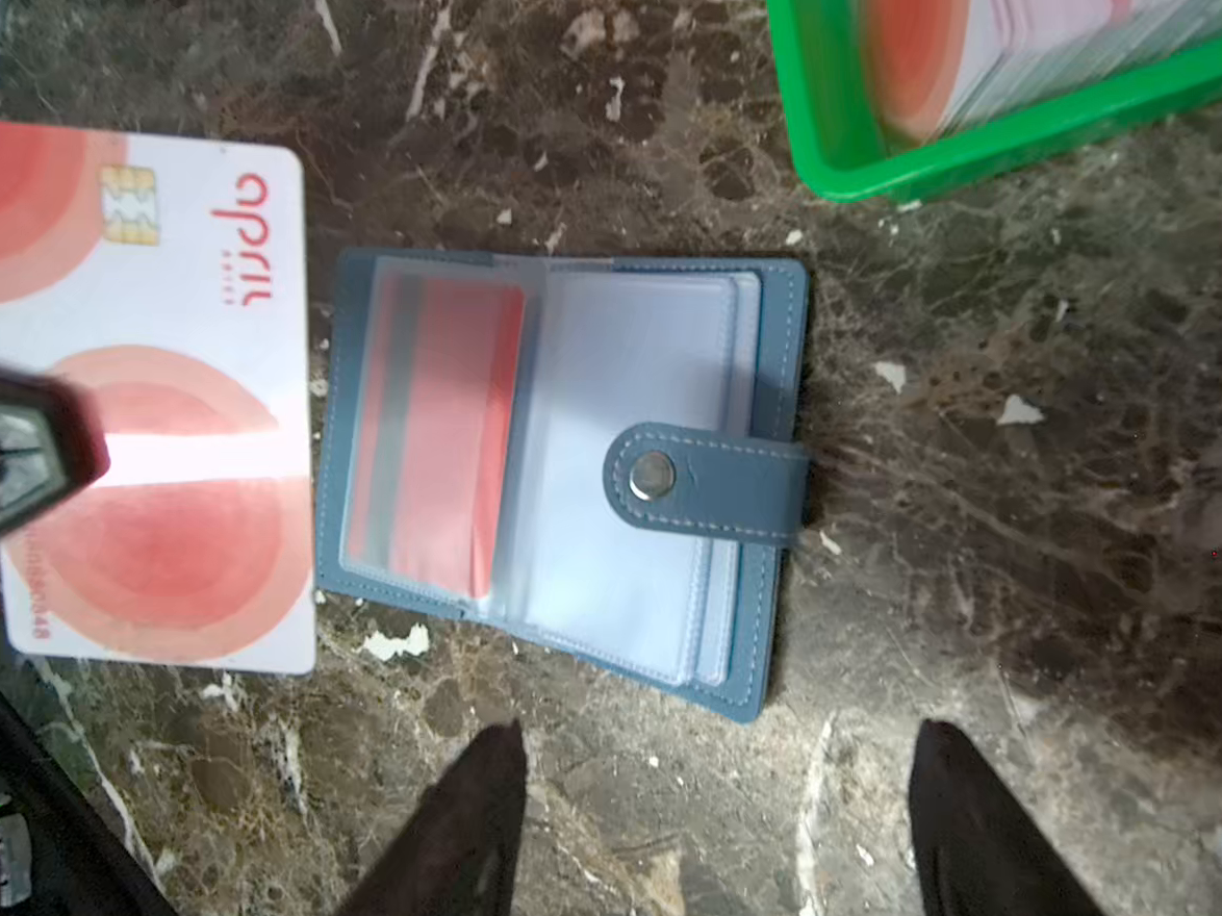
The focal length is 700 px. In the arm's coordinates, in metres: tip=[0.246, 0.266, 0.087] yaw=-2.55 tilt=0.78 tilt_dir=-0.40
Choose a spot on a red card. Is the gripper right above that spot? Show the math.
Red card: at (440, 427)
Going straight down, the gripper lands at: (869, 647)
Gap right in the picture ≈ -0.123 m
Gap up in the picture ≈ 0.049 m
Picture right, in the arm's axes = (cos(yaw), sin(yaw)) = (cos(-2.55), sin(-2.55)) = (-0.830, -0.558)
Picture up, in the arm's axes = (-sin(yaw), cos(yaw)) = (0.558, -0.830)
Move = gap right × picture right + gap up × picture up = -0.123 × (-0.830, -0.558) + 0.049 × (0.558, -0.830) = (0.129, 0.028) m
Target = tip + move = (0.246, 0.266) + (0.129, 0.028) = (0.375, 0.294) m
Length of the move = √(0.129² + 0.028²) = 0.132 m
Lined up (within 0.02 m)? 0.132 ≥ 0.02, so no
